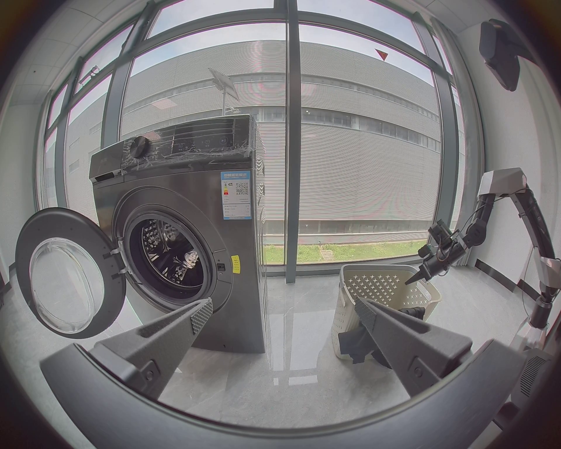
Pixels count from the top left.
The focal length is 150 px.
Operator: how far away is the spot at (290, 286) from the camera in this shot
Use cm. Answer in a sentence.
Robot: The distance from the camera to the spot at (290, 286) is 101.7 centimeters.
Operator: Check whether the distance from the camera to the spot at (285, 104) exceeds 110 centimeters. Answer yes or no.
Robot: No
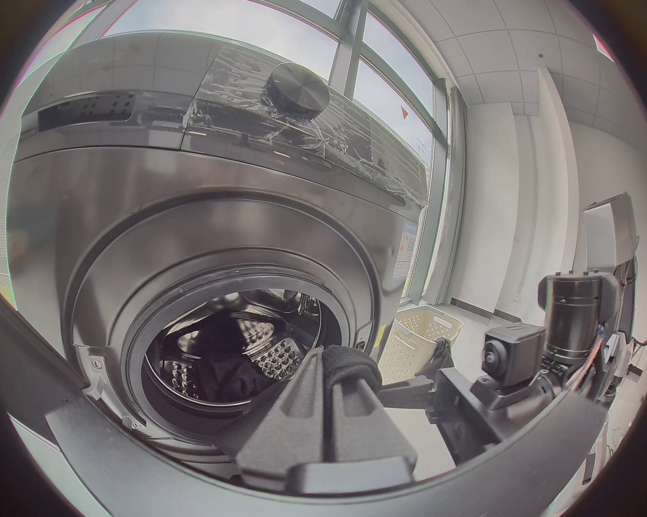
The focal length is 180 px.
Operator: how far away is the spot at (380, 222) from the camera in this shot
Use cm. Answer in a sentence.
Robot: The distance from the camera to the spot at (380, 222) is 24.5 centimeters.
Operator: Check whether the distance from the camera to the spot at (468, 335) exceeds 100 centimeters. Answer yes or no.
Robot: Yes
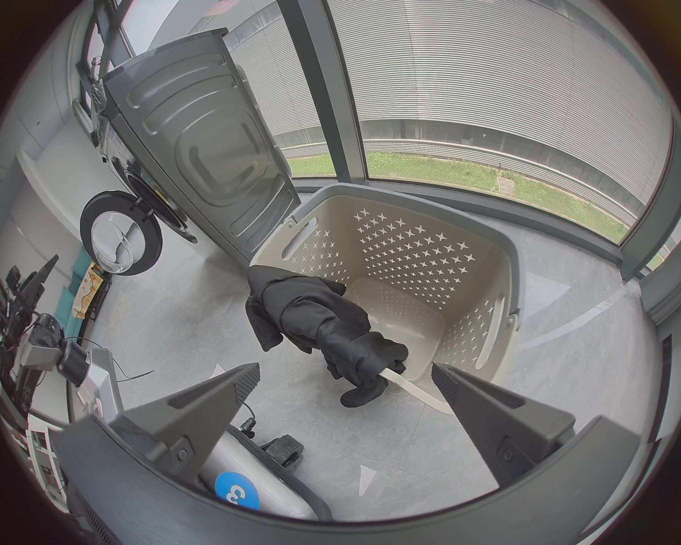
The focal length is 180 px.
Operator: how far away is the spot at (283, 303) from the camera in this shot
Use cm. Answer in a sentence.
Robot: The distance from the camera to the spot at (283, 303) is 25.3 centimeters.
Operator: Check whether the distance from the camera to the spot at (220, 268) exceeds 180 centimeters. Answer yes or no.
Robot: No
